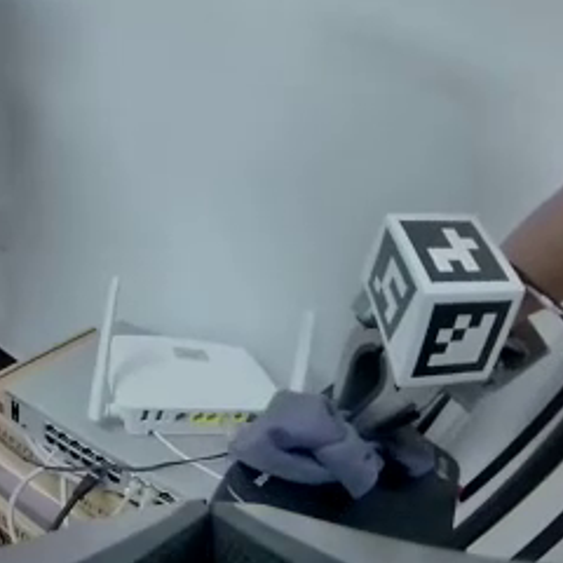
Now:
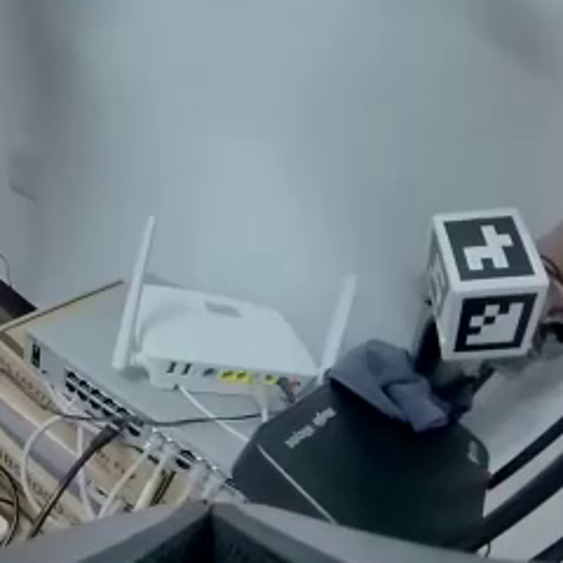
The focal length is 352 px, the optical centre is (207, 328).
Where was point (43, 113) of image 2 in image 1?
[10, 168]
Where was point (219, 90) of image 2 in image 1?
[175, 143]
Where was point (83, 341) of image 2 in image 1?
[59, 394]
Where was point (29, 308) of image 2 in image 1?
[6, 359]
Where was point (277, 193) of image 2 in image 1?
[236, 237]
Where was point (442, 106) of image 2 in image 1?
[383, 145]
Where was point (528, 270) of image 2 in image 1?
moved
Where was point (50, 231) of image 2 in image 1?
[22, 282]
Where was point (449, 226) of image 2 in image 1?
moved
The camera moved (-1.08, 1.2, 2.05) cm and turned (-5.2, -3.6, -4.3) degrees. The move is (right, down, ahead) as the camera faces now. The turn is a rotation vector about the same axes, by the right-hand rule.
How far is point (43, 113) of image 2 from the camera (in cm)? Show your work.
Same point in image 1: (10, 168)
Lens distortion: too large to triangulate
Depth ~ 53.3 cm
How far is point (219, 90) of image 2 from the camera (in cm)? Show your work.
Same point in image 1: (175, 143)
Lens distortion: too large to triangulate
Depth ~ 38.8 cm
